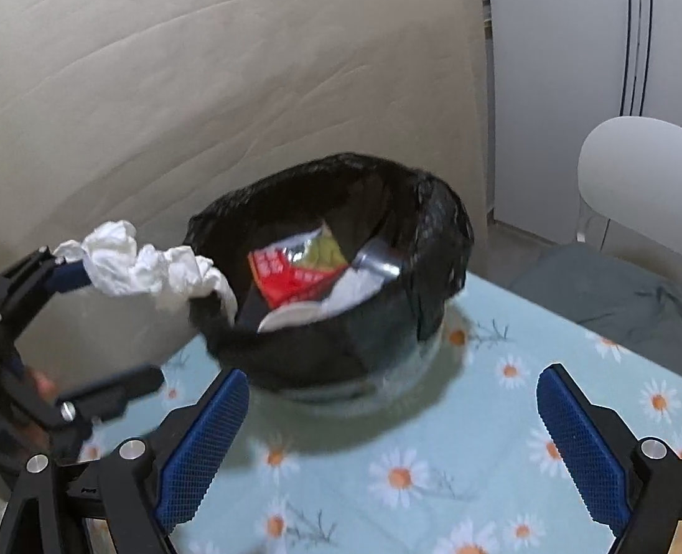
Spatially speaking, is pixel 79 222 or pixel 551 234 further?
pixel 551 234

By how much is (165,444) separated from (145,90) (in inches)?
17.57

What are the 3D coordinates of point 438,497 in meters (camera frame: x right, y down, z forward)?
(0.085, 0.206, 0.308)

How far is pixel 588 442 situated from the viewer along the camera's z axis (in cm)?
7.2

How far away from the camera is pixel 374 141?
0.66 meters

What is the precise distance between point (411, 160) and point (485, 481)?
2.058ft

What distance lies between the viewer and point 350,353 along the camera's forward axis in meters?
0.27

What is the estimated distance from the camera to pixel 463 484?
1.015ft

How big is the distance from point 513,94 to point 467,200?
489mm

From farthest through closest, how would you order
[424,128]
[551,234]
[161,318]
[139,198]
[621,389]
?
[551,234] → [424,128] → [161,318] → [139,198] → [621,389]

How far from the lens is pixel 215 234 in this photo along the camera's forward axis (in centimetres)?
38.7

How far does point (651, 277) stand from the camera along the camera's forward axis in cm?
69.0

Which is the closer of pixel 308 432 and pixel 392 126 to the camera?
pixel 308 432

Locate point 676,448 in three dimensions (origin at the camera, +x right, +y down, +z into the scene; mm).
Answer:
(333, 183, 248)

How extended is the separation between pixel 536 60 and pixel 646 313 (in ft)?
2.79

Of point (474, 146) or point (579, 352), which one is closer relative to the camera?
point (579, 352)

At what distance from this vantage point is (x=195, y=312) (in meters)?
0.29

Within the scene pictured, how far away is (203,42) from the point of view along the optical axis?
0.40 metres

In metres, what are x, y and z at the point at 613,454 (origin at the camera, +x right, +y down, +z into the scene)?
(0.059, 0.041, 0.063)

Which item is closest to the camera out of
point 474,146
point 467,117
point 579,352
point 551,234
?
point 579,352

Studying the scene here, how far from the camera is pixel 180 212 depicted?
1.561 feet

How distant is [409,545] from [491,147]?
1.38 meters

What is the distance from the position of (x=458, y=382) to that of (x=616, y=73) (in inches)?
41.54
